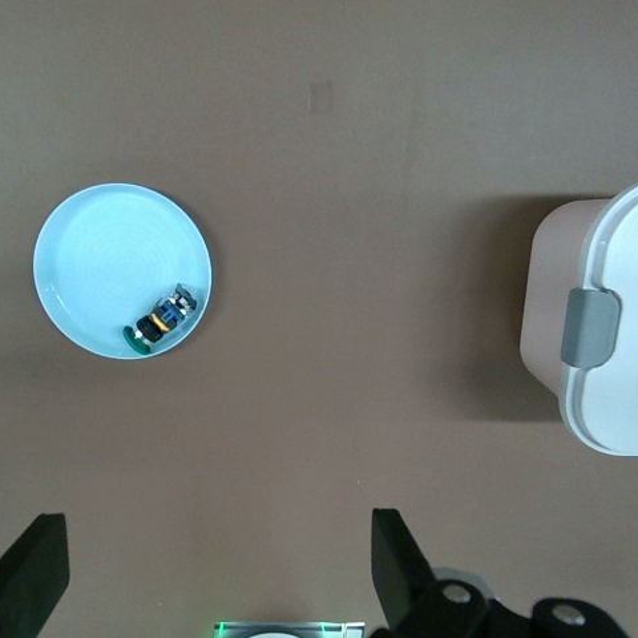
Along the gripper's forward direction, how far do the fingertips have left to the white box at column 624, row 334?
Around 250 mm forward.
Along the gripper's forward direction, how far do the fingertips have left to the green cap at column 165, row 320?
Around 371 mm forward.
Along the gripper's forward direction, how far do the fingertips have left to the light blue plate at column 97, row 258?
Around 396 mm forward.
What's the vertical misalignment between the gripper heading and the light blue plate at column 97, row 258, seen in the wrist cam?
Shift 99 mm up to line up.
